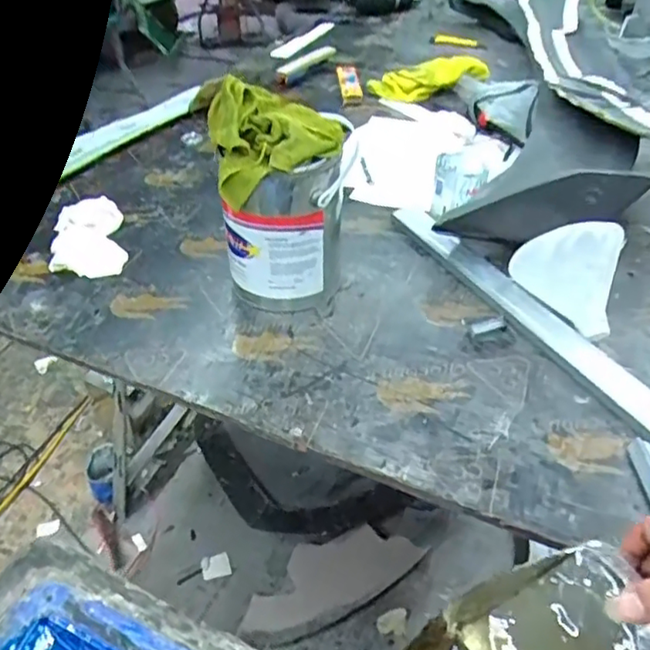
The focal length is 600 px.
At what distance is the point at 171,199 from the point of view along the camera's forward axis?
1113mm

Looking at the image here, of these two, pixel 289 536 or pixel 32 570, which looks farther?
pixel 289 536

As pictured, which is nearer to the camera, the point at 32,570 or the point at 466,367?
the point at 32,570

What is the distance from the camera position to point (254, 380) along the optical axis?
74.7cm

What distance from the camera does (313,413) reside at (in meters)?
0.703

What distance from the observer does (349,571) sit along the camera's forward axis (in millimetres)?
1421

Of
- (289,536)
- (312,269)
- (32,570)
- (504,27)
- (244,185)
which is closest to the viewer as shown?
(32,570)

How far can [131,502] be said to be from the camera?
164.1 centimetres

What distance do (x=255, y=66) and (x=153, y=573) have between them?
1583mm

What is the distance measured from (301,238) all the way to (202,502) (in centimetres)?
106.2

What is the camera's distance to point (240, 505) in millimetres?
1470

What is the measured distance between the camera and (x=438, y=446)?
0.661m

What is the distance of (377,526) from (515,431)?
882 millimetres

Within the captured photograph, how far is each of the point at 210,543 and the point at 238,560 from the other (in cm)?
9.0

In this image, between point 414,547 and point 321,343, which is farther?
point 414,547

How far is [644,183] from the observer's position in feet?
2.833

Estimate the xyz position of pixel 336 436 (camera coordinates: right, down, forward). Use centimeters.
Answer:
(1.3, 12.4, 67.4)

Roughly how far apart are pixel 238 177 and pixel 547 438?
1.557 feet

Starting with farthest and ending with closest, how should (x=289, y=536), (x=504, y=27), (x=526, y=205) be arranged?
(x=504, y=27), (x=289, y=536), (x=526, y=205)

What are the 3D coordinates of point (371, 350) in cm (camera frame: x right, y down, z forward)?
(6.0, 3.3, 78.2)

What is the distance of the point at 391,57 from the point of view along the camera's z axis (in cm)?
177.2

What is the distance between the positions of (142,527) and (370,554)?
578 millimetres

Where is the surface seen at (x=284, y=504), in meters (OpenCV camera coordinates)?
(-0.097, 0.432, 1.453)
